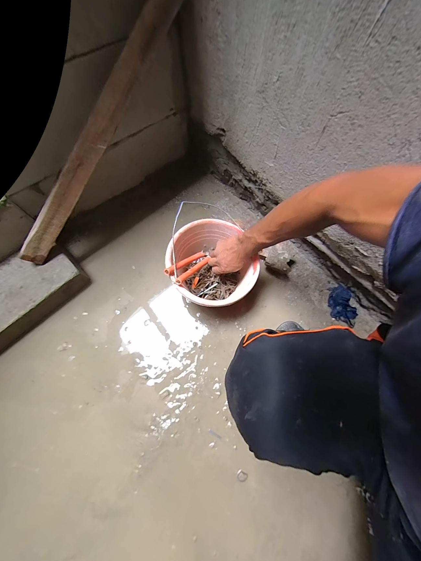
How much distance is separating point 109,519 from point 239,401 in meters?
0.539

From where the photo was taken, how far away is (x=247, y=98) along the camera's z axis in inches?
19.02

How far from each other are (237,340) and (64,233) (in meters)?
0.693

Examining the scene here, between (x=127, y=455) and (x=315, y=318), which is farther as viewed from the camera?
(x=315, y=318)

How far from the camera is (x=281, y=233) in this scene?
0.425 metres

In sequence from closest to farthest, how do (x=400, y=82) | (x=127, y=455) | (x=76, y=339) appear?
(x=400, y=82)
(x=127, y=455)
(x=76, y=339)

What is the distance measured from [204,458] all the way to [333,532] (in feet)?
1.020

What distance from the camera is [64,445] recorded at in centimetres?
56.3

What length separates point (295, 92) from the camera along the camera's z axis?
1.279 ft

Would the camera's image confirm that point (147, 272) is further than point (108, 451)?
Yes

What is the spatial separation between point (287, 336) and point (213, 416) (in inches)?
15.95

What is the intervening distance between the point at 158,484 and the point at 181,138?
3.283 ft

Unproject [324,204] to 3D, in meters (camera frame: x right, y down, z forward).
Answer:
(0.173, -0.117, 0.320)

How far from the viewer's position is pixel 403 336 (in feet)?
0.770

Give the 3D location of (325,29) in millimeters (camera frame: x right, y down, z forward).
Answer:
(173, -381, 300)

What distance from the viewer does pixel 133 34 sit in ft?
1.405

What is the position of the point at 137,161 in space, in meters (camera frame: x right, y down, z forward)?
(-0.256, -0.422, 0.732)

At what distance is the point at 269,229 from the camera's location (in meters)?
0.438

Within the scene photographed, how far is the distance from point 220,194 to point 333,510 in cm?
93.7

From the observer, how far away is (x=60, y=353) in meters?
0.640

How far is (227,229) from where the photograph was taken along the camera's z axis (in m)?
0.610

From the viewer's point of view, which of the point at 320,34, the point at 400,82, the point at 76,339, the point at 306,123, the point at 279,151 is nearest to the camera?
the point at 400,82

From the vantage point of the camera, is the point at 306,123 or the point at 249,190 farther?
the point at 249,190
